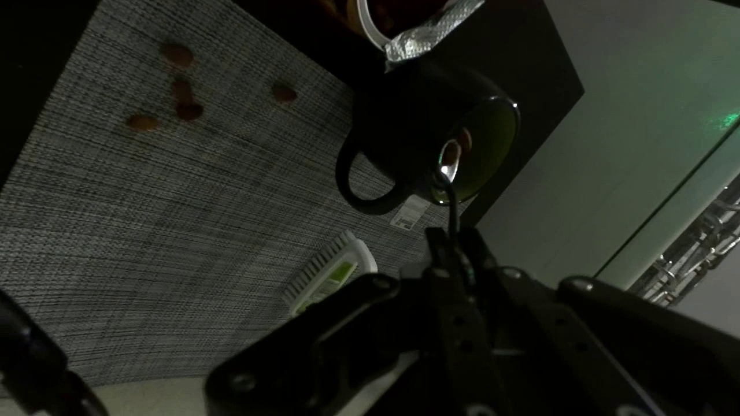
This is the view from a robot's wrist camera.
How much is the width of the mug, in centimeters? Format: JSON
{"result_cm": 11.5}
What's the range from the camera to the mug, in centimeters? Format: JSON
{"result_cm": 27.0}
